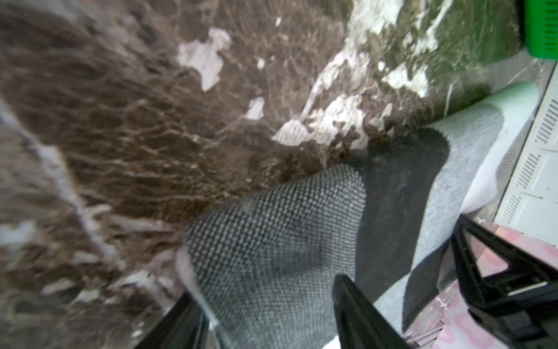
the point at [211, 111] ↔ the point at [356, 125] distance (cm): 8
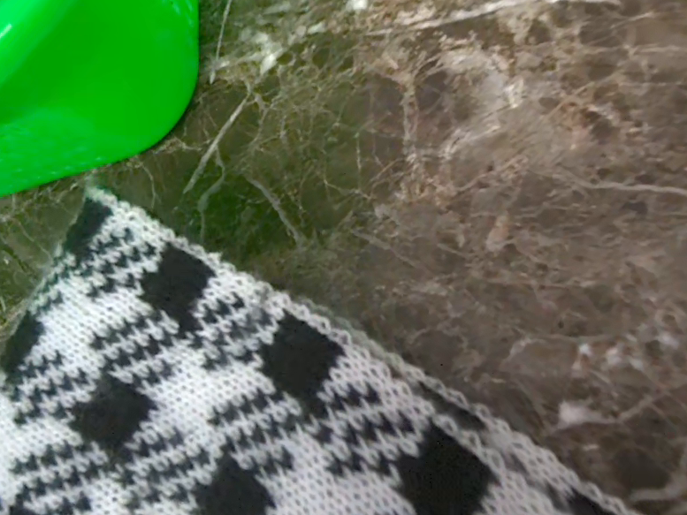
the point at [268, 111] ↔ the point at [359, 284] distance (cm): 8
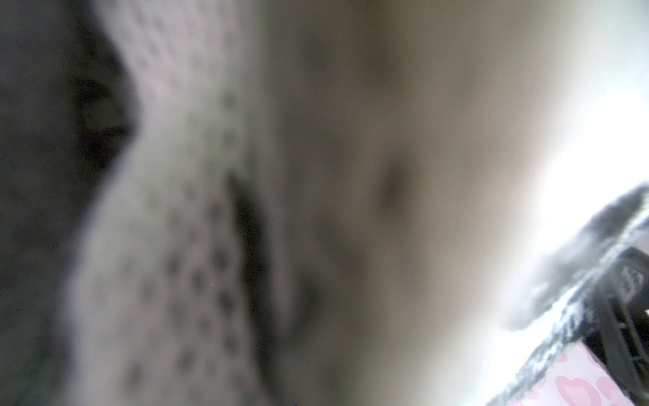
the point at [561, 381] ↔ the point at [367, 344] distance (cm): 64
